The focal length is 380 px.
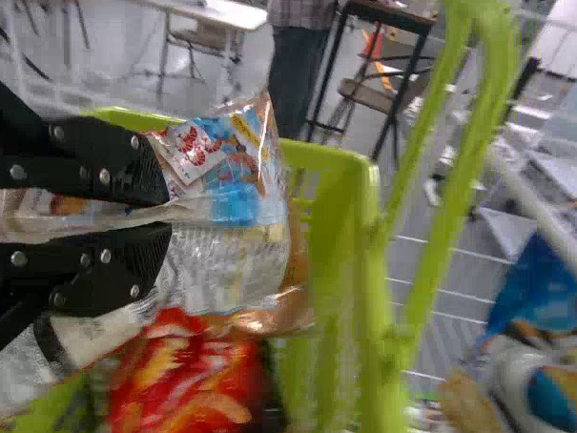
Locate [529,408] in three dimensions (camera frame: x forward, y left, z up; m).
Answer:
(0.315, -0.207, -0.165)

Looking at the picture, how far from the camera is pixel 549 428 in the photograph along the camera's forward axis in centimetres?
29.7

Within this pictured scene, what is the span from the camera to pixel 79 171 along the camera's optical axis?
0.117 metres

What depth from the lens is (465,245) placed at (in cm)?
198.4

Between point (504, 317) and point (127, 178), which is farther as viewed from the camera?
point (504, 317)

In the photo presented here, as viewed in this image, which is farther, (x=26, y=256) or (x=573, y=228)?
(x=573, y=228)

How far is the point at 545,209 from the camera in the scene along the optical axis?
0.224 metres

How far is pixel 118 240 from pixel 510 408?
0.364 m

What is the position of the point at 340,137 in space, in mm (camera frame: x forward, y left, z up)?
(2516, -346, 529)

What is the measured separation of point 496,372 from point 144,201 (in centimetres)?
36.3

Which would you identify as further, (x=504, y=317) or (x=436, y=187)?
(x=436, y=187)

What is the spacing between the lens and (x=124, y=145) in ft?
0.439

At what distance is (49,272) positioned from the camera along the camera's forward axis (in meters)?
0.109

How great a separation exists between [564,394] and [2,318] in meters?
0.380

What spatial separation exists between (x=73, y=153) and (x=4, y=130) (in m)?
0.018

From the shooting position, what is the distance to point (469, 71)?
360mm

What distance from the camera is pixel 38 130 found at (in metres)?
0.109

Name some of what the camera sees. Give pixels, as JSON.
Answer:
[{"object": "red-and-yellow bag", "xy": [188, 383]}]
